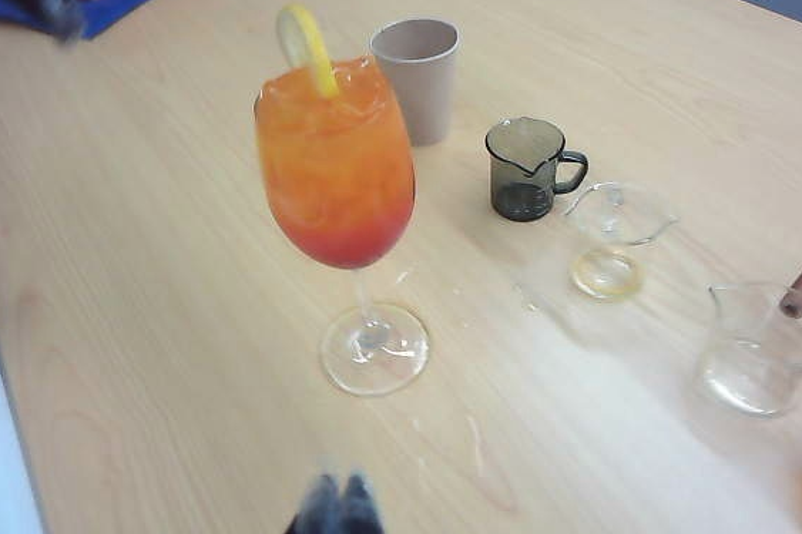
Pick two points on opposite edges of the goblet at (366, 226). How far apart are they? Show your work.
Actual size ≈ 6.0 cm
Opposite edges: (290, 239), (409, 219)
Size in the image = √((409 − 290)² + (239 − 219)²) = 121 px
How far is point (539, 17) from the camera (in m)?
0.745
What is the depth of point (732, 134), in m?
0.568
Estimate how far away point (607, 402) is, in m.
0.400
